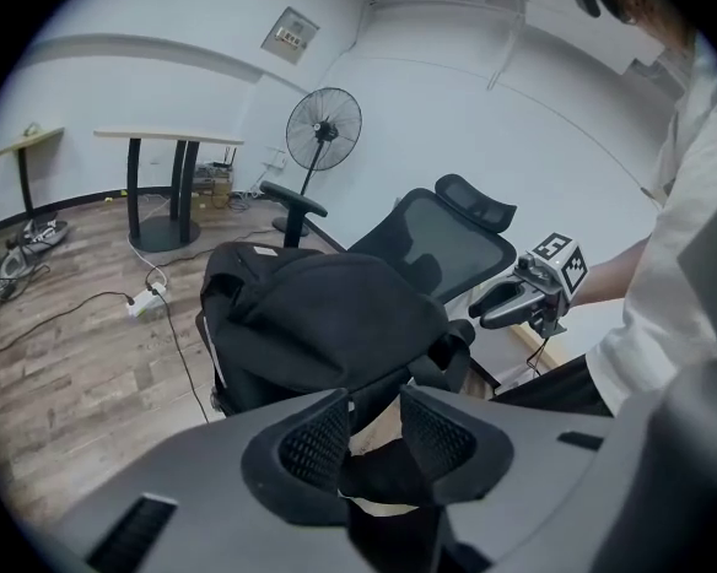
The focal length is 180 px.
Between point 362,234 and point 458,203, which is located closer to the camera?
point 458,203

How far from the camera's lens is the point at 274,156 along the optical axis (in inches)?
77.92

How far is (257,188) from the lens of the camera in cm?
212.9

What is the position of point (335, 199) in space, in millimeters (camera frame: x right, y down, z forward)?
(-254, -955, 1924)

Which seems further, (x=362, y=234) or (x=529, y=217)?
(x=362, y=234)

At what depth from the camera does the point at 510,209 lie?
0.51 meters

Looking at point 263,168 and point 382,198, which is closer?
point 382,198

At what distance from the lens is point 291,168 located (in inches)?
83.87

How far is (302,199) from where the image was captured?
0.57 m

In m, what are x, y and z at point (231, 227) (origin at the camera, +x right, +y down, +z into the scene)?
(-1.168, -0.545, 1.494)

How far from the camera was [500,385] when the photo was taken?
124.3cm

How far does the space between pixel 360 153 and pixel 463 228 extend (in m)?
1.54

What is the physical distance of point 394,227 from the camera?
74.1cm

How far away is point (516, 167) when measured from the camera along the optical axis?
3.160 ft

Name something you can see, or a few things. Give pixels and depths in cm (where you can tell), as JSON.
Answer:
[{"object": "black bag", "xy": [319, 314]}, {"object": "pedestal fan", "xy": [324, 130], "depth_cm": 138.4}, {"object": "black mesh chair", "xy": [435, 241]}]

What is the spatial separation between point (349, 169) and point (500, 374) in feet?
7.93

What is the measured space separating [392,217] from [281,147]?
86.18 inches

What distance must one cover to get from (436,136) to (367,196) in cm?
82.3
